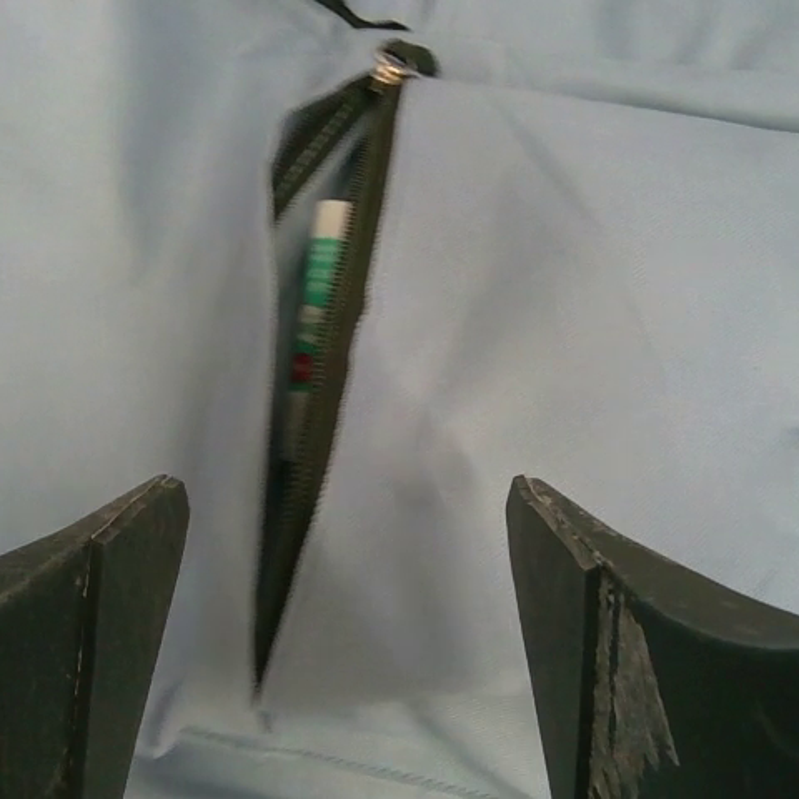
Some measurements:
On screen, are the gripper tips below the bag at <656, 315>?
Yes.
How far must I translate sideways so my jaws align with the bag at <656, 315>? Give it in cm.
Right: 8.7 centimetres.
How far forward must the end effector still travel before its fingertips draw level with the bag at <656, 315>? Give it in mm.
67 millimetres.
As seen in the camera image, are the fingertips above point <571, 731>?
Yes.
